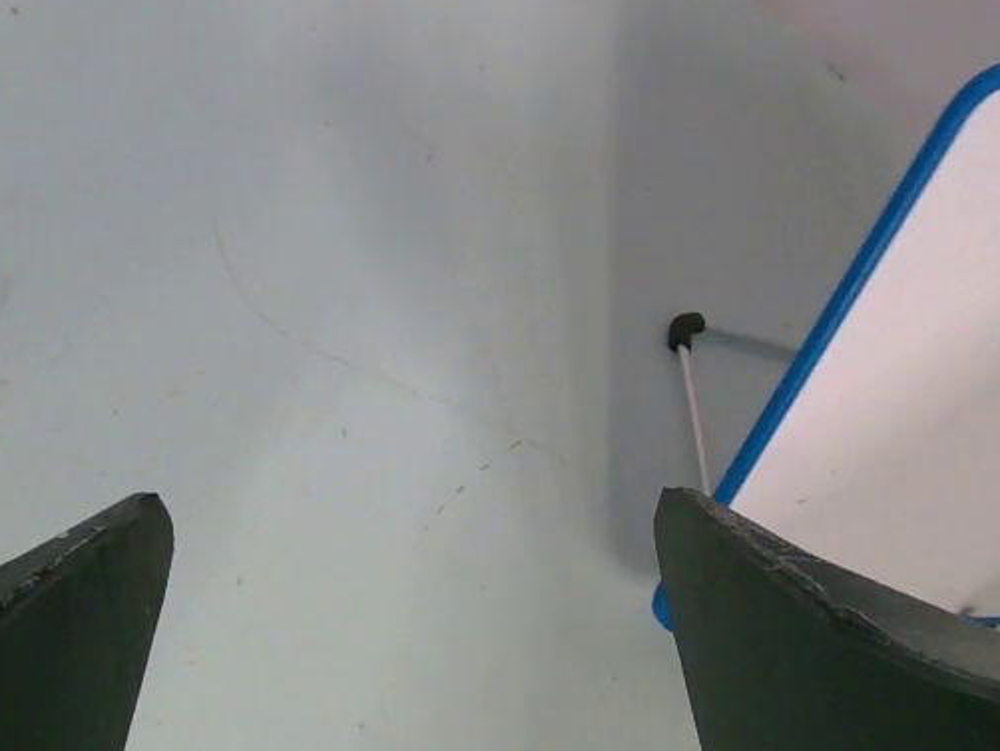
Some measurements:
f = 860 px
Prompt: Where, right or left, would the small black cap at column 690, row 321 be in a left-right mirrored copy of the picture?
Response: left

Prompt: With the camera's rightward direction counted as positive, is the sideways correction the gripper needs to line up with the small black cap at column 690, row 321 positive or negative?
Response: positive

